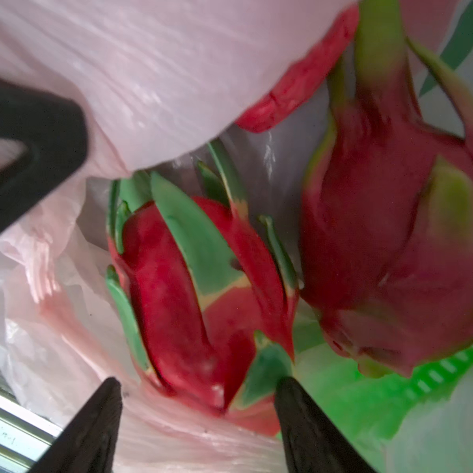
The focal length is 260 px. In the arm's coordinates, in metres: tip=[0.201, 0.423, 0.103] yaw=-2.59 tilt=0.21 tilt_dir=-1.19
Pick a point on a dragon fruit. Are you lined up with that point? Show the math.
Dragon fruit: at (413, 217)
Spot straight below the gripper: (208, 388)
Offset right in the image ≈ 0.068 m
Offset up in the image ≈ 0.058 m
Image right, in the arm's axes = (cos(yaw), sin(yaw)) = (cos(-2.59), sin(-2.59)) = (-0.852, -0.524)
Image up, in the arm's axes = (-sin(yaw), cos(yaw)) = (0.524, -0.852)
Move = offset right × image right + offset up × image up = 0.068 × (-0.852, -0.524) + 0.058 × (0.524, -0.852) = (-0.028, -0.085) m
New position = tip + move = (0.201, 0.423) + (-0.028, -0.085) = (0.173, 0.338) m
Length of the move = √((-0.028)² + (-0.085)²) = 0.089 m
Lined up (within 0.02 m)? 0.089 ≥ 0.02, so no
